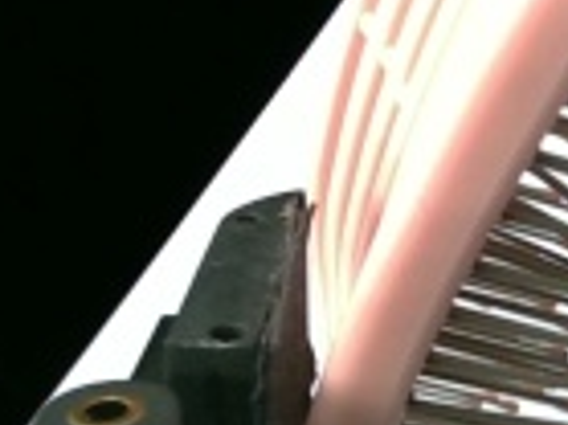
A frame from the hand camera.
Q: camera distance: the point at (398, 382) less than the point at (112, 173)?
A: yes
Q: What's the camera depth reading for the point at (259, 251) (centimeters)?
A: 9.1
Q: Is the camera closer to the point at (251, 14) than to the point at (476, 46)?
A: no
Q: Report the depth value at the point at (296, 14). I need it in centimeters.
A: 151.5
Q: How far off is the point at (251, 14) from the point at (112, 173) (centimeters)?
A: 35.3
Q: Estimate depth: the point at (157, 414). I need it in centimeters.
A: 7.0
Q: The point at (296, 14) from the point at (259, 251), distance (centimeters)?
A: 146.4
